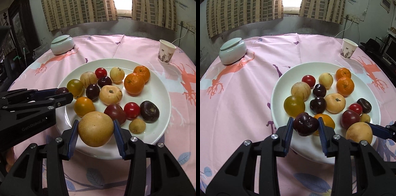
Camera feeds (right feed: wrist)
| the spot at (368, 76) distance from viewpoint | 276 mm. |
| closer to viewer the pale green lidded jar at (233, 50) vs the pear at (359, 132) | The pear. |
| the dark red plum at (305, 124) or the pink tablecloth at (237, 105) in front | The dark red plum. |
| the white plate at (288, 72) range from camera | 216 mm. |
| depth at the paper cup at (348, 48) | 299 mm. |
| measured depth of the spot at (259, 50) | 348 mm. |
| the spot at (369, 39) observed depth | 738 mm. |
